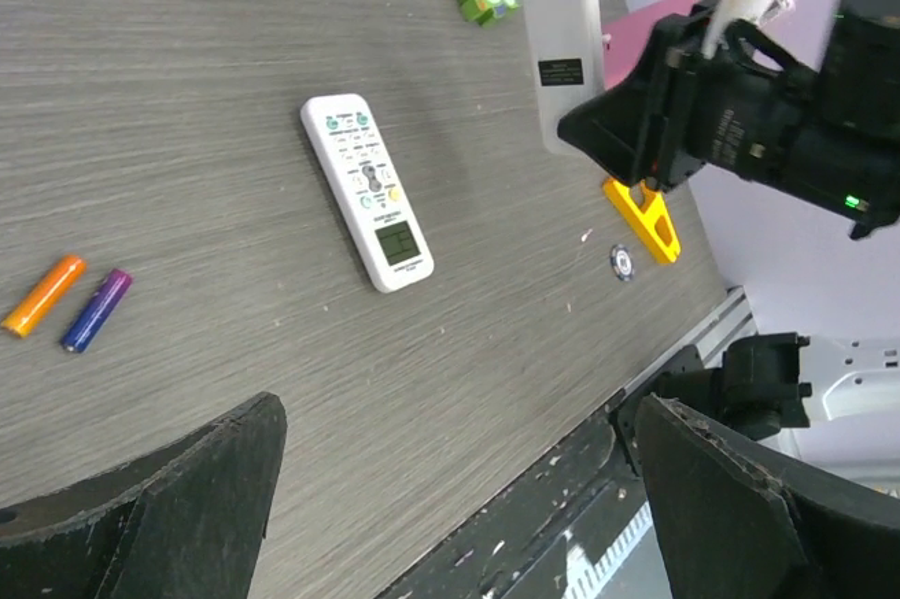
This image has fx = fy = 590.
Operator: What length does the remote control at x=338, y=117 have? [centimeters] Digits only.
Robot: 13.1
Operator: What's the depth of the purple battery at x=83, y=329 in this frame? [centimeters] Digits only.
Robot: 27.0
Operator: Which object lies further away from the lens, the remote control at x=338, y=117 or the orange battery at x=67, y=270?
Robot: remote control
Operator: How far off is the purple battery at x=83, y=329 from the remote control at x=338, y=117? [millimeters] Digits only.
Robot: 198
